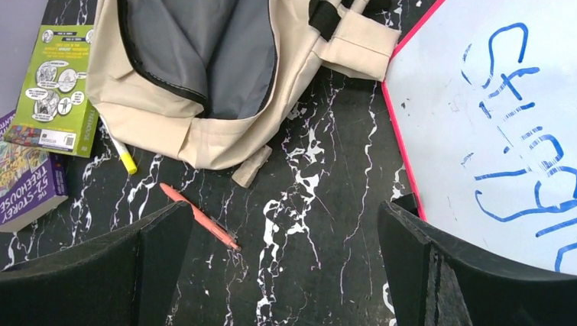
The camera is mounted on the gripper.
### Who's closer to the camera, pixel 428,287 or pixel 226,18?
Looks like pixel 428,287.

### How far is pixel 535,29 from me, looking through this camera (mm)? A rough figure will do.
Pixel 535,29 sits about 187 mm away.

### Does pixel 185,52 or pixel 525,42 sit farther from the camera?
It's pixel 185,52.

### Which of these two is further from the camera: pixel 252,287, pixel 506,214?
That would be pixel 252,287.

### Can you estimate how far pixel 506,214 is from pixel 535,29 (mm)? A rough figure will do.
~112 mm

